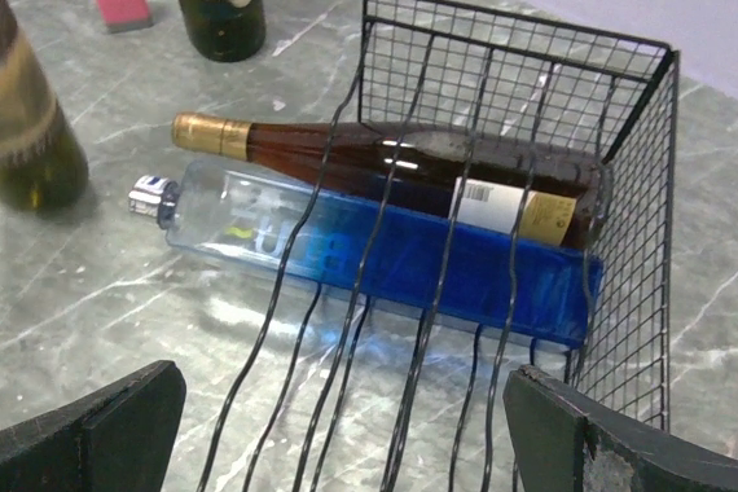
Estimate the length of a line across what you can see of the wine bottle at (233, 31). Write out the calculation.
Real size ≈ 6.8 cm
Opposite edges: (188, 31), (264, 31)
Size in pixels = 264 − 188 = 76 px
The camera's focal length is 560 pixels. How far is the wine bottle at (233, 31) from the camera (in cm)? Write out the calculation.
Distance = focal length × real size ÷ size in pixels = 560 × 6.8 ÷ 76 = 50.1 cm
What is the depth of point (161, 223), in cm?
38.0
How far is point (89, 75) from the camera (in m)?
0.514
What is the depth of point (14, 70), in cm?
32.2
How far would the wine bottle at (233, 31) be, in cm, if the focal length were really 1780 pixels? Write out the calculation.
Distance = focal length × real size ÷ size in pixels = 1780 × 6.8 ÷ 76 = 159.3 cm
